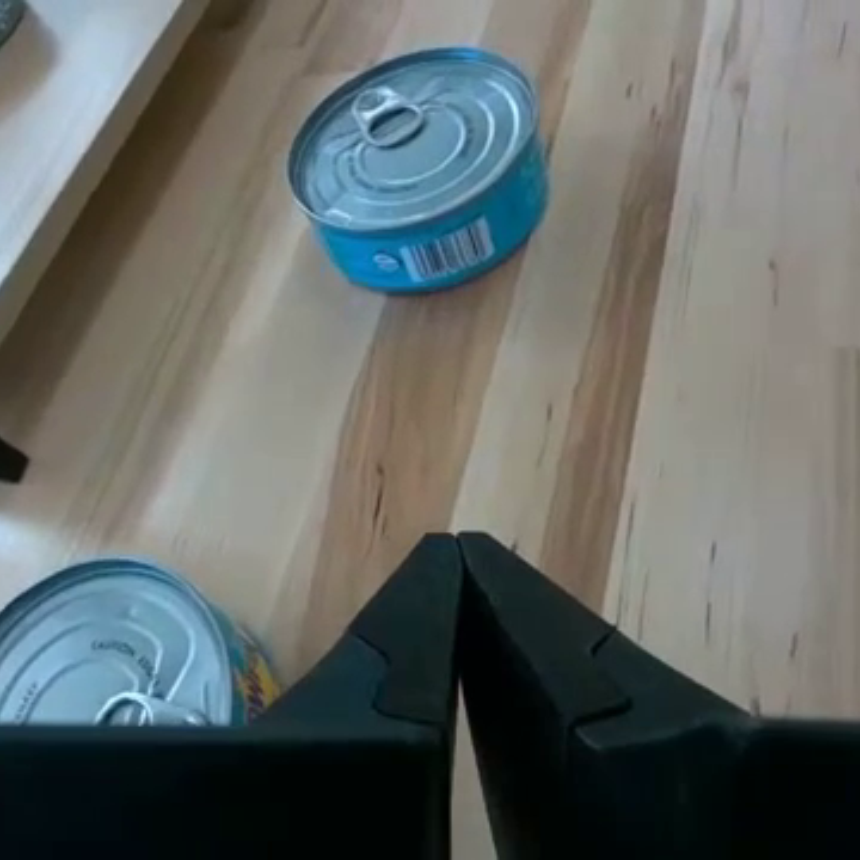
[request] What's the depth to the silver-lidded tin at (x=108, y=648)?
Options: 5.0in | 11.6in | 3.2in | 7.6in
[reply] 7.6in
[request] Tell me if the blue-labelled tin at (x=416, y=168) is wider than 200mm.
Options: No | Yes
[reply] No
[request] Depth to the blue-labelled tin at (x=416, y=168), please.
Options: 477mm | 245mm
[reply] 245mm
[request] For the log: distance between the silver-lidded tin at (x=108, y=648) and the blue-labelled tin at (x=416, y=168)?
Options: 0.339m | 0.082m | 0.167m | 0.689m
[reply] 0.167m
